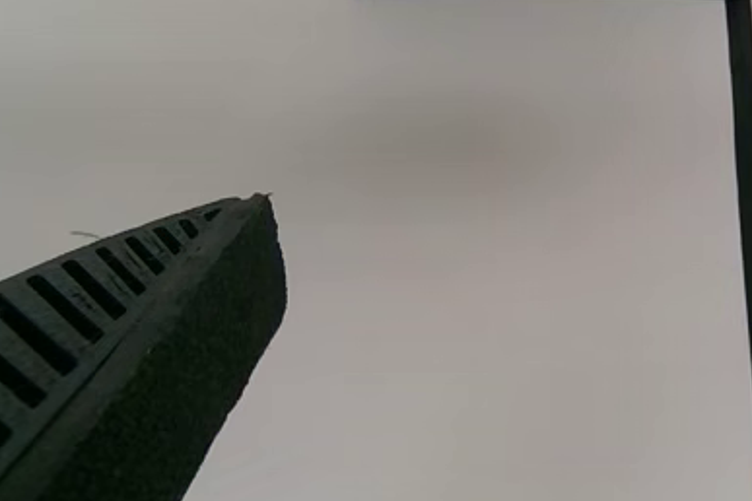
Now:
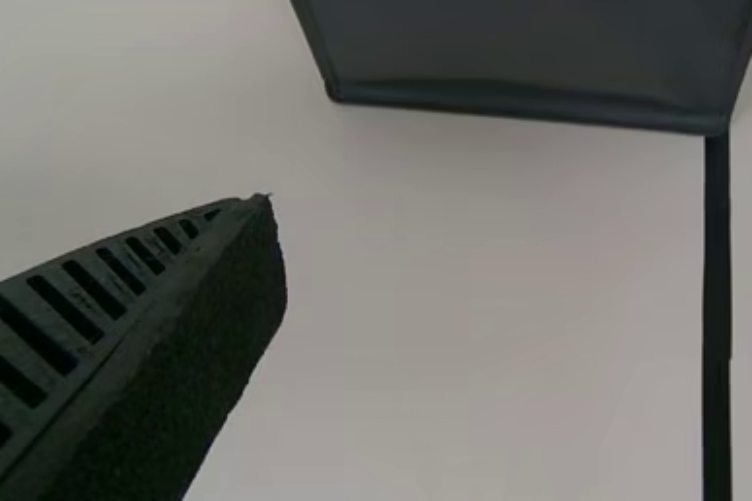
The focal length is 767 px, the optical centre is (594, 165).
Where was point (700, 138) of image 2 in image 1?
[721, 1]
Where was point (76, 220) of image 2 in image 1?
[99, 120]
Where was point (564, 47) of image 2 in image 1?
out of view
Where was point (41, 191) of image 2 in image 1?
[63, 95]
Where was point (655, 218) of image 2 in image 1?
[680, 79]
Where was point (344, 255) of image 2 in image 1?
[367, 134]
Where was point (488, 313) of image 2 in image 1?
[516, 180]
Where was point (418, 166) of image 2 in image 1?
[435, 45]
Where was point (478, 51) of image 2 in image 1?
out of view
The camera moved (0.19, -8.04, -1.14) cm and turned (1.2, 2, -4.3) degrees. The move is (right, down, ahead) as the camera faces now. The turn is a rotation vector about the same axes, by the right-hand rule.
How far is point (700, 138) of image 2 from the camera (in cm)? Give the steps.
Match in image 1: (721, 1)
Lens distortion: small
Corrected for the turn = (721, 1) rotated by (-1.2, -2, 4.3) degrees = (704, 27)
Parallax in y = 27 - 138 = -111 px
Pixels from centre = 27 - 165 = -138 px
Depth = (focal length × move down - pixels from centre × move ahead) / parallax = (767 × (-8.04) - (-138) × (-1.14)) / (-111) = (-6166.68 - 157.32) / (-111) = -6324 / (-111) = 57.0 cm
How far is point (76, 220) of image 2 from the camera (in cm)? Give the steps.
Match in image 1: (99, 120)
Lens distortion: small
Corrected for the turn = (99, 120) rotated by (-1.2, -2, 4.3) degrees = (65, 96)
Parallax in y = 96 - 220 = -124 px
Pixels from centre = 96 - 165 = -69 px
Depth = (focal length × move down - pixels from centre × move ahead) / parallax = (767 × (-8.04) - (-69) × (-1.14)) / (-124) = (-6166.68 - 78.66) / (-124) = -6245.34 / (-124) = 50.4 cm
